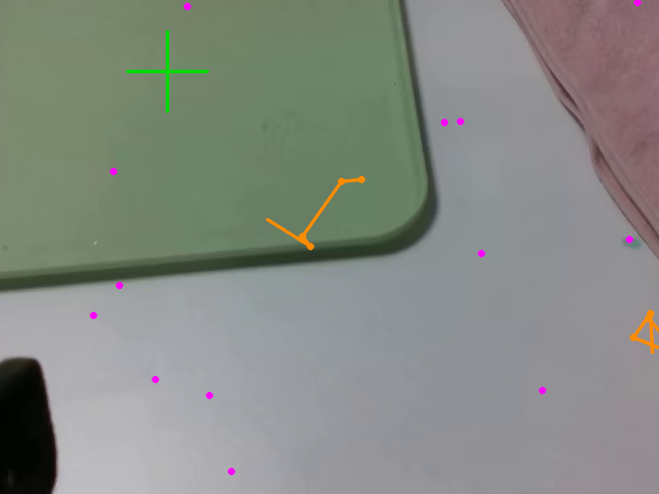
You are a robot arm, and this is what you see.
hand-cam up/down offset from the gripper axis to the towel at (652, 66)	Up 14 millimetres
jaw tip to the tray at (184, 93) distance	273 millimetres
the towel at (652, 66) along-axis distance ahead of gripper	239 millimetres
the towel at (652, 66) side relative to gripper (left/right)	Right
